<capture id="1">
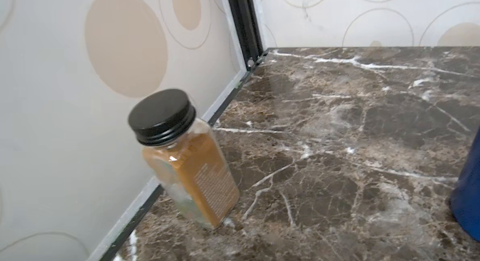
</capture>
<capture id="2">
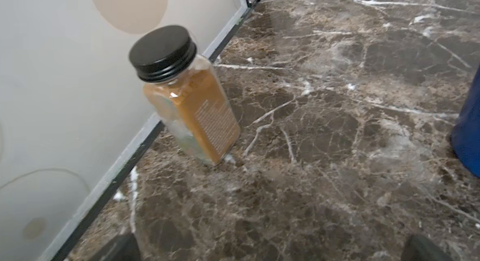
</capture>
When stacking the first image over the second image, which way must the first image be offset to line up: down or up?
up

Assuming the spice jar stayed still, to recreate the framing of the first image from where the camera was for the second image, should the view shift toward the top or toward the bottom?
toward the top

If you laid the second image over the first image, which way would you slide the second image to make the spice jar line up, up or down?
down

